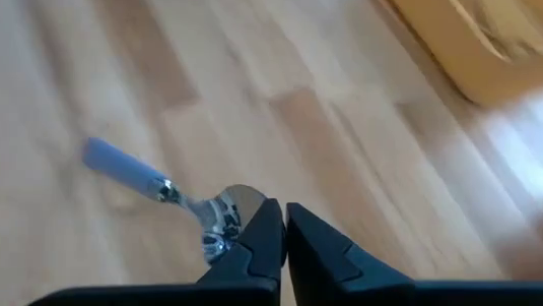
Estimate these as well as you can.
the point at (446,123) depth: 26.9 centimetres
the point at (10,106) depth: 21.2 centimetres
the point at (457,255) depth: 23.0 centimetres
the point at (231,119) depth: 23.7 centimetres
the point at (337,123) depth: 25.1 centimetres
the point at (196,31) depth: 25.9 centimetres
